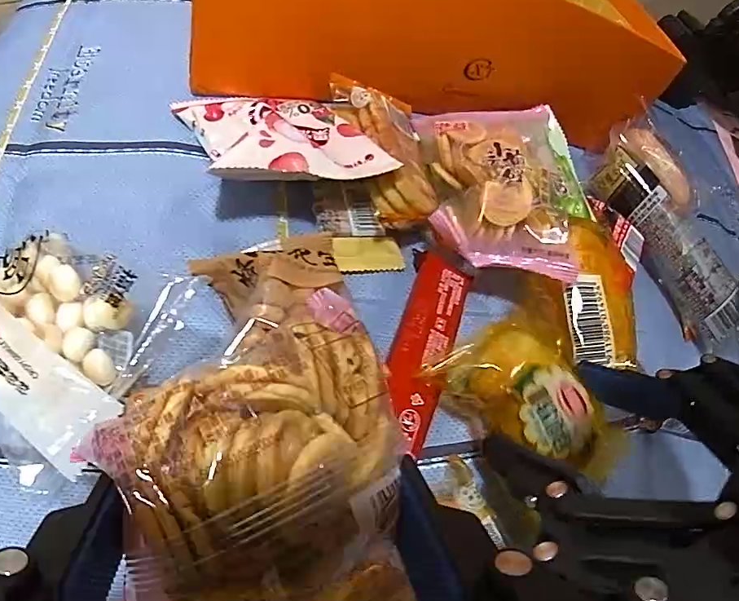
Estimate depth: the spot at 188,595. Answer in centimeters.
8.7 cm
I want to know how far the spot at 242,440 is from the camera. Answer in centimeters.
9.2 cm
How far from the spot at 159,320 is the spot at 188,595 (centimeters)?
13.9 cm
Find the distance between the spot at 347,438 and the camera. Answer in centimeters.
10.1 cm
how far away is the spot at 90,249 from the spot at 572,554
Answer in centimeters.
22.9 cm
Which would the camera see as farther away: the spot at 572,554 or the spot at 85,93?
the spot at 85,93
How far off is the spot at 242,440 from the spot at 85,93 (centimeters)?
25.9 cm
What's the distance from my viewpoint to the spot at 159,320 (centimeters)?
20.3 cm
